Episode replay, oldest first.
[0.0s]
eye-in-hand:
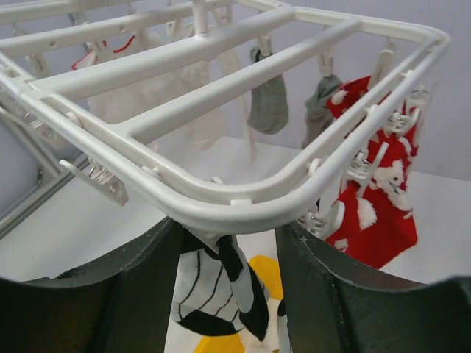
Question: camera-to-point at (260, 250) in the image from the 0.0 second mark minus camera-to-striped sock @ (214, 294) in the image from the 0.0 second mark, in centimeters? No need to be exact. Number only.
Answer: 38

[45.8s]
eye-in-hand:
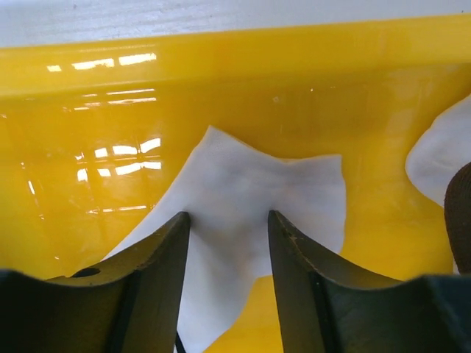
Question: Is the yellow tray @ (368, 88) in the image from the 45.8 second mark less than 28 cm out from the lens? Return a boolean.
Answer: true

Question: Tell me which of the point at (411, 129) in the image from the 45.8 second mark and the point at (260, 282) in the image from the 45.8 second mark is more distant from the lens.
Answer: point at (260, 282) in the image from the 45.8 second mark

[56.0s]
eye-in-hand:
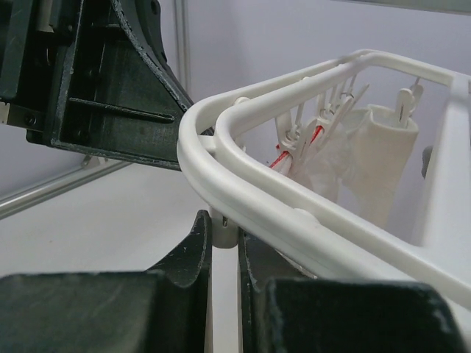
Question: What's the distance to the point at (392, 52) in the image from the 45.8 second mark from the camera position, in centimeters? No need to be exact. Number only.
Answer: 13

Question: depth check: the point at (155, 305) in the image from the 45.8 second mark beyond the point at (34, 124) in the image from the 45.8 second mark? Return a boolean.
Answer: false

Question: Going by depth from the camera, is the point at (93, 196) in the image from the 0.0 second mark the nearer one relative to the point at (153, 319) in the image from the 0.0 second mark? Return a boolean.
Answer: false

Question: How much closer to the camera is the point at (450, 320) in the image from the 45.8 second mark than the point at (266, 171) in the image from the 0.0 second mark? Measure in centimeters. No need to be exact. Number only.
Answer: 69

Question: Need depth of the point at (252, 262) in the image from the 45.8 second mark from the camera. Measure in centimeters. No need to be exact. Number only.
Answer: 16

